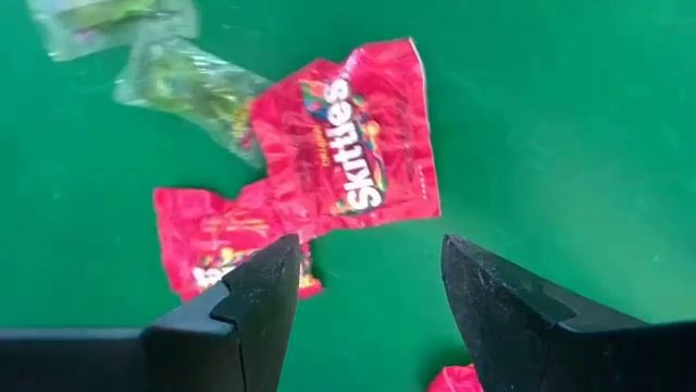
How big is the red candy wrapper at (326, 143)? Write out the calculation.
True size ≈ 7.3 cm
Opposite edges: (264, 155), (429, 125)
Apparent size = √((429 - 264)² + (155 - 125)²) = 168 px
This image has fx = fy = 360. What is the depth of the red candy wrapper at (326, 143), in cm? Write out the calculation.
Depth = focal length × true size / apparent size = 360 × 7.3 / 168 = 15.6 cm
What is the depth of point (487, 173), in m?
0.16
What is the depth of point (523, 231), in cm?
16.6
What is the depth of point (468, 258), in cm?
8.7
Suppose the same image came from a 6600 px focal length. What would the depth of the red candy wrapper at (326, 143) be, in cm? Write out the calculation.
Depth = focal length × true size / apparent size = 6600 × 7.3 / 168 = 286.8 cm
